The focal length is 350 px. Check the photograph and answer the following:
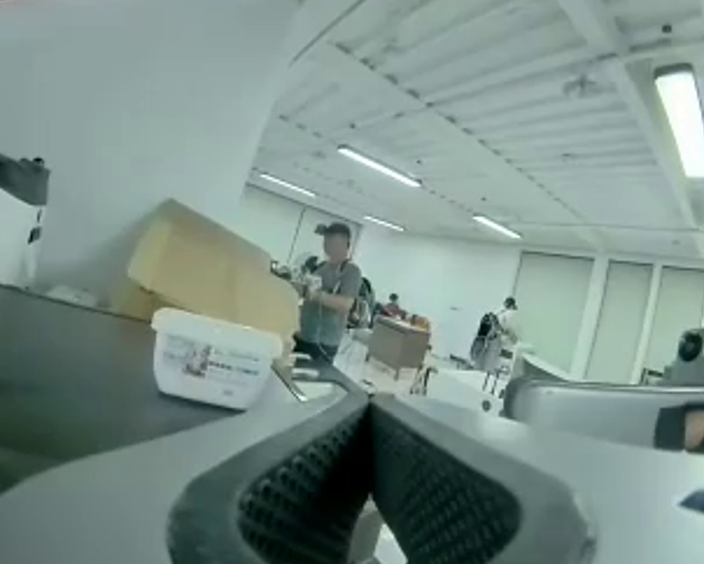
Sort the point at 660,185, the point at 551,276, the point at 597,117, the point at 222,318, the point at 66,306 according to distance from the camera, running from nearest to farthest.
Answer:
the point at 66,306 → the point at 222,318 → the point at 597,117 → the point at 660,185 → the point at 551,276

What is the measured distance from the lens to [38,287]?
116.5 cm

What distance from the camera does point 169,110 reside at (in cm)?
132.1

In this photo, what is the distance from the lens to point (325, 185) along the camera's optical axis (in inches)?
193.47

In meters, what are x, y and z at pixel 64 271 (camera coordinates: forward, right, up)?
(1.232, -1.189, 0.004)

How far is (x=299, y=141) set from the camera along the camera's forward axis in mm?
4177

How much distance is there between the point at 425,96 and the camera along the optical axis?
102.18 inches

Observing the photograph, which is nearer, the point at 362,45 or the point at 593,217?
the point at 362,45

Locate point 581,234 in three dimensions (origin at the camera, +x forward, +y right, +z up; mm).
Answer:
(4222, 3119, 569)

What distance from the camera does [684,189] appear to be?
85.05 inches

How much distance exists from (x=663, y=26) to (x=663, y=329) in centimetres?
431.0

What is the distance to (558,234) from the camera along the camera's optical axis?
443.4cm

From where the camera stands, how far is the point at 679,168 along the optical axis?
6.570 ft

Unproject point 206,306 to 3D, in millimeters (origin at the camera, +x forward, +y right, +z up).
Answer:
(945, -403, -75)

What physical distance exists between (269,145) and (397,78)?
2.562 meters

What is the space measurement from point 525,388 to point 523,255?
18.130 feet

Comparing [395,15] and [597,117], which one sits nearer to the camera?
[395,15]

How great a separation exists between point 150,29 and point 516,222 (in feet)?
15.285

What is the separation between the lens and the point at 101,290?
53.03 inches

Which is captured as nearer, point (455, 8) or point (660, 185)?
point (455, 8)

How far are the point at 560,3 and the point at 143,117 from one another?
6.116ft

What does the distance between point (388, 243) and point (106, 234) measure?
4933 millimetres

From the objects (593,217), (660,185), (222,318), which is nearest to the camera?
(222,318)
